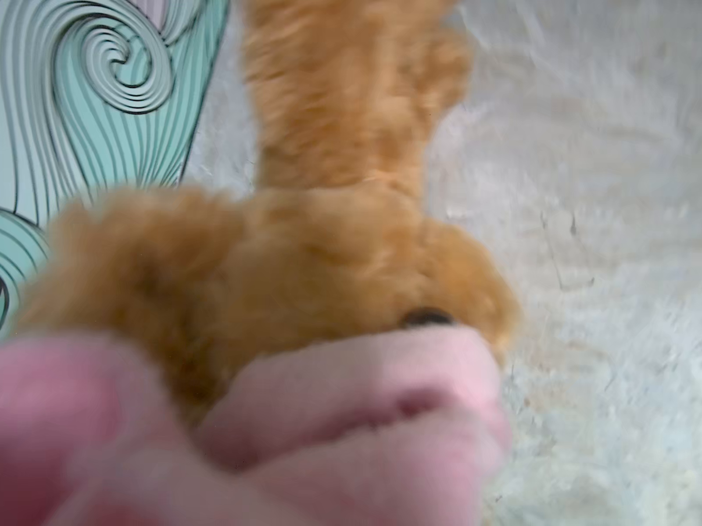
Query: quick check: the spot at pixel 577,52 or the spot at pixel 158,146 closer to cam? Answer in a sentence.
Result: Pretty sure it's the spot at pixel 577,52.
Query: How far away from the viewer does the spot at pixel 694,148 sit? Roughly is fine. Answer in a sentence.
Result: It's roughly 18cm from the lens.
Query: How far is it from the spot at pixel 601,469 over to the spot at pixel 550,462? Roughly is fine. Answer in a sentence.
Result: That's roughly 3cm.
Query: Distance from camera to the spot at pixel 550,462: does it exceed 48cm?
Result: no
